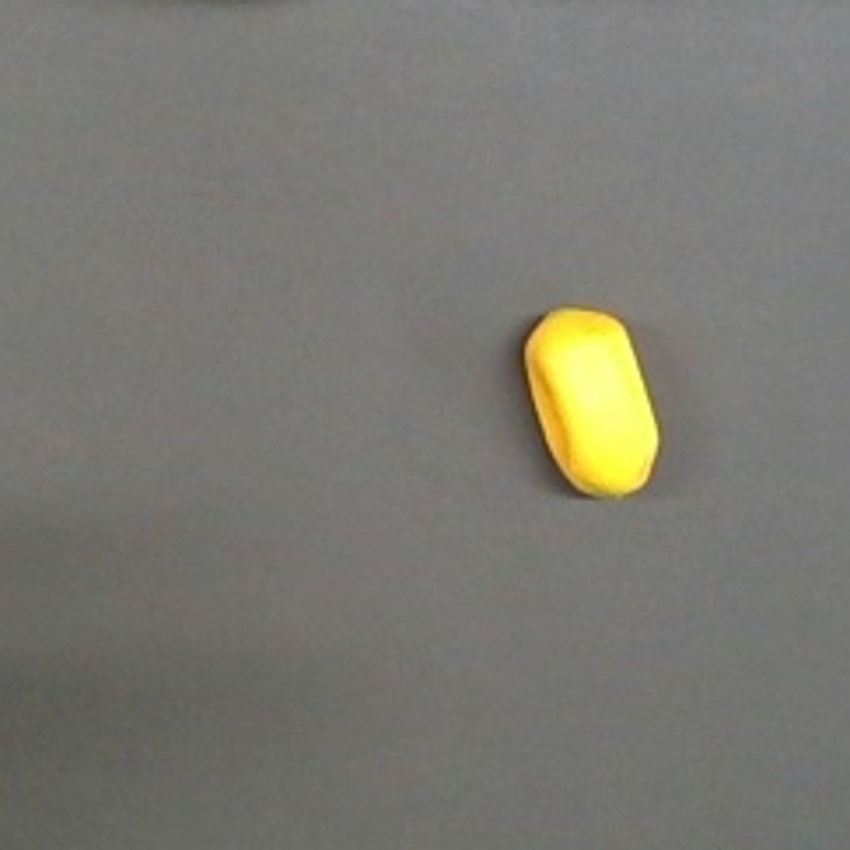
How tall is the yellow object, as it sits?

About 0.04 m

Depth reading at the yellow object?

About 0.55 m

